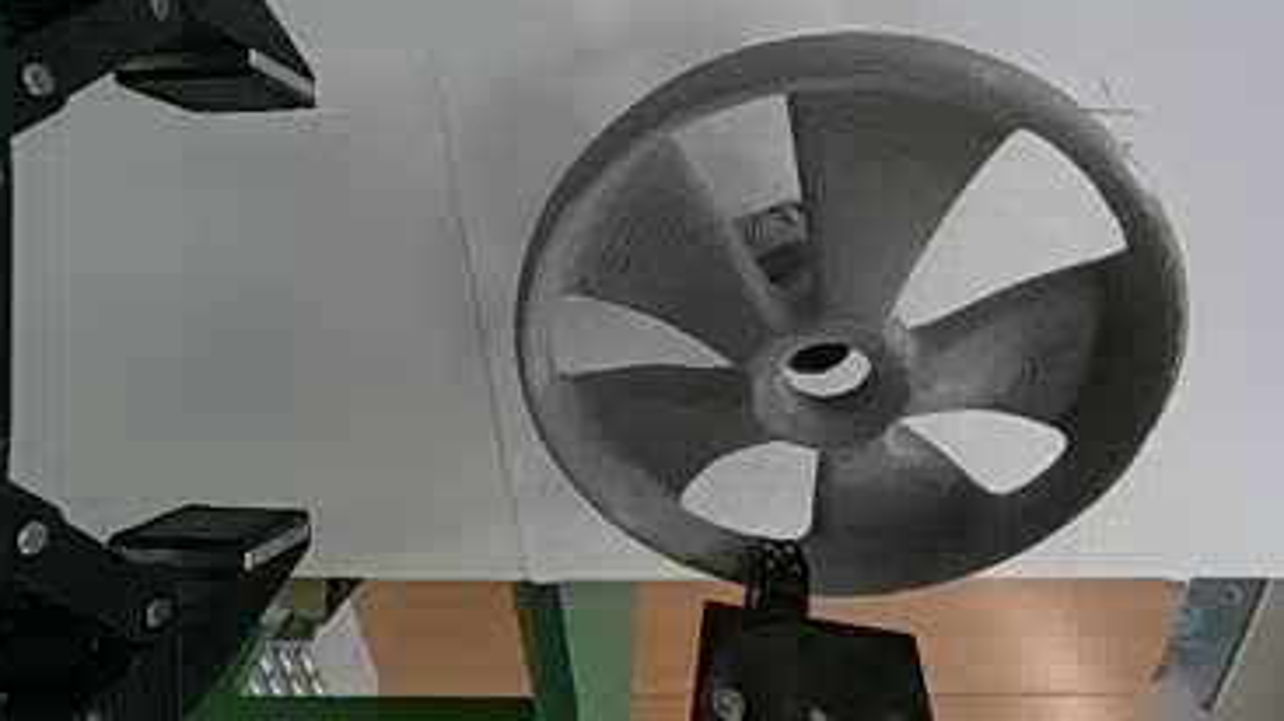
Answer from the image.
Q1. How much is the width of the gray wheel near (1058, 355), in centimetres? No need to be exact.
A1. 27 centimetres

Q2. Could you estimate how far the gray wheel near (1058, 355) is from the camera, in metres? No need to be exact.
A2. Depth: 0.34 metres.

